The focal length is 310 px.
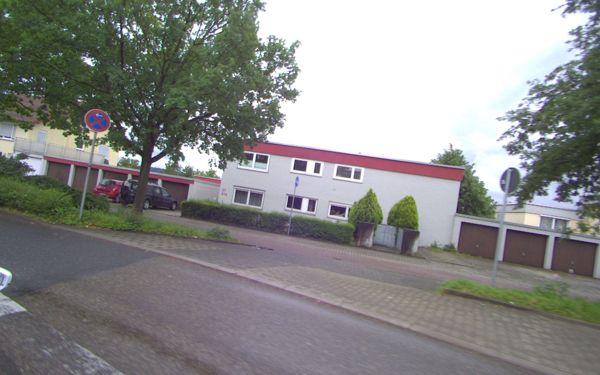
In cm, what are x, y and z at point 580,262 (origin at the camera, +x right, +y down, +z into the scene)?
(1716, 396, 1896)

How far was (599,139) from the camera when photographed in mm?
7587

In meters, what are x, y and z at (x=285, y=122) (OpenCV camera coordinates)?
(-0.63, -2.72, 11.96)

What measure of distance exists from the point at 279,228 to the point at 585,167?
43.4ft

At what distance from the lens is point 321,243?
1596 centimetres

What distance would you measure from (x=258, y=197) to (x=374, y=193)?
8824 millimetres

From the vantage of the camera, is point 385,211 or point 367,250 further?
point 385,211

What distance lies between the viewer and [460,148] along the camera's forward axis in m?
29.7

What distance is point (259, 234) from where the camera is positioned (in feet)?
53.3

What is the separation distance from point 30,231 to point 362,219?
15.1 m

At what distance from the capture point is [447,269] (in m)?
14.1

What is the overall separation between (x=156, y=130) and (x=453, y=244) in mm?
18452

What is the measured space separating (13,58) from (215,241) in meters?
7.88

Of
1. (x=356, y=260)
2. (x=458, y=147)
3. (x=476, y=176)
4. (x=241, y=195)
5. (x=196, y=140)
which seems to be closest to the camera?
(x=356, y=260)

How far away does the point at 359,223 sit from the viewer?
18.6 metres

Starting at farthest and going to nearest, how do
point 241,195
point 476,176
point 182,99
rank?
1. point 476,176
2. point 241,195
3. point 182,99

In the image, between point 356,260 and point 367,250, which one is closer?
point 356,260

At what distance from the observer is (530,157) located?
324 inches

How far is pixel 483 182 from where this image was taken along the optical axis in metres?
28.4

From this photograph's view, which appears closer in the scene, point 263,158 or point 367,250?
point 367,250

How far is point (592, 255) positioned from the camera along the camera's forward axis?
18.9 meters

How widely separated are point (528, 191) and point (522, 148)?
2280 mm

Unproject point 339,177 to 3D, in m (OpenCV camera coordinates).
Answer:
(2.72, -1.24, 21.89)
